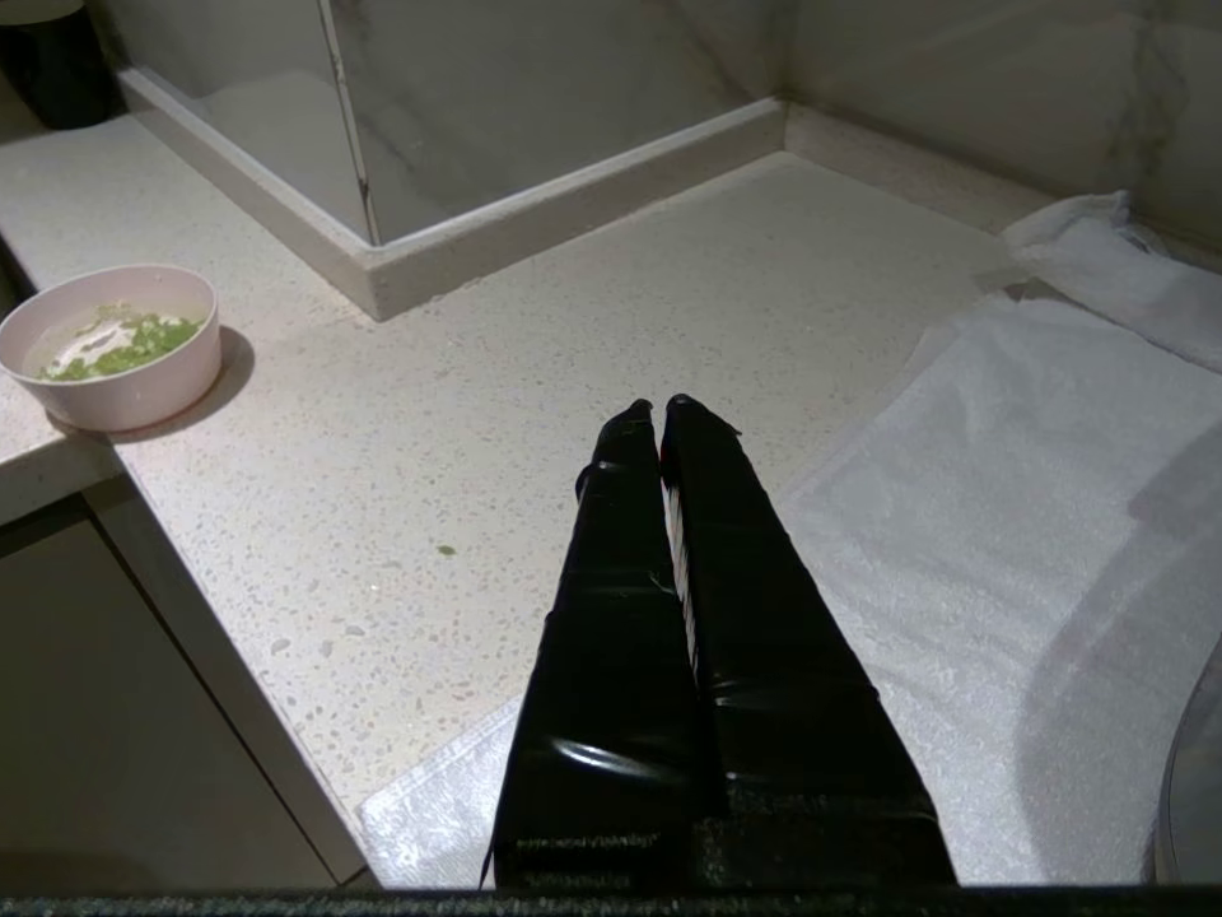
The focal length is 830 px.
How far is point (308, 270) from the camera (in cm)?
56.3
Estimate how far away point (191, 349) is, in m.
0.436
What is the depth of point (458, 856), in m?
0.275
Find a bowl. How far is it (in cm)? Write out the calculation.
Pixel: (116, 403)
Opposite edges: (6, 371), (218, 329)
Size in the image = sqrt((218 - 6)^2 + (371 - 329)^2) = 216 px
True size ≈ 11.2 cm
Distance from the camera = focal length * true size / size in the image = 830 * 11.2 / 216 = 43.0 cm
